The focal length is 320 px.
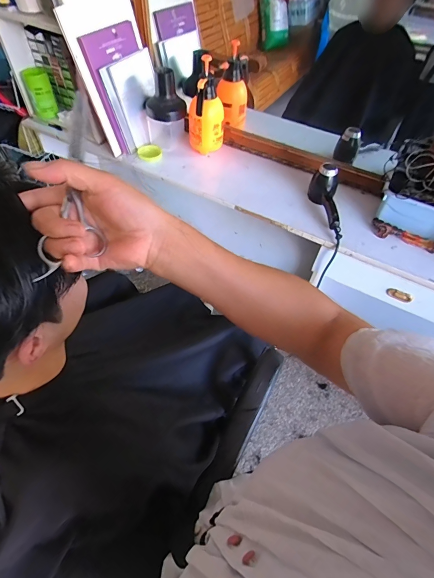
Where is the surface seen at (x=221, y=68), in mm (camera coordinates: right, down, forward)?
(18, -836, 1208)

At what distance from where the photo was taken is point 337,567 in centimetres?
18.8

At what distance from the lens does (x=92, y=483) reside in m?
0.420

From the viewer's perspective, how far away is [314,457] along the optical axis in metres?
0.267

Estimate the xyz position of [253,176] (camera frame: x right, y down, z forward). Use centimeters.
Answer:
(12.9, -40.4, 114.3)

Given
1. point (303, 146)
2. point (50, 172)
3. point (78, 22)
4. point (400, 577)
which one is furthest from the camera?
point (303, 146)

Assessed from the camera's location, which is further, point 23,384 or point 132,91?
point 132,91

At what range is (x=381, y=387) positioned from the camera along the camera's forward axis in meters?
0.254

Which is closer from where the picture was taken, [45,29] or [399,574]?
[399,574]

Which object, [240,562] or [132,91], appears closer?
[240,562]

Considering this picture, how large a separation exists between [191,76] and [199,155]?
359mm

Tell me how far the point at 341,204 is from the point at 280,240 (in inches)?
22.34

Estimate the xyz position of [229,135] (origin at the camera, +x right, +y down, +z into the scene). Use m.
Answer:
(0.051, -0.617, 1.277)

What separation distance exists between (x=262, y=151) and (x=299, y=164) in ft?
0.509

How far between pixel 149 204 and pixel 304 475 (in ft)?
0.831

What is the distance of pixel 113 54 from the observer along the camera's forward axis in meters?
1.079

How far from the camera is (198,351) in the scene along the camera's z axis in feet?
2.736

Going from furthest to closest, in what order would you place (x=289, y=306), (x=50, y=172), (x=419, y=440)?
1. (x=289, y=306)
2. (x=50, y=172)
3. (x=419, y=440)

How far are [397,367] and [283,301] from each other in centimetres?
11.3

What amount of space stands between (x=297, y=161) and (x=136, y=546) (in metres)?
1.195

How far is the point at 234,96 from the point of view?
126.3 centimetres

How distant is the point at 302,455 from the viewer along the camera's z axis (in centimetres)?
27.4

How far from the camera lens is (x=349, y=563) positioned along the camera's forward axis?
187 millimetres
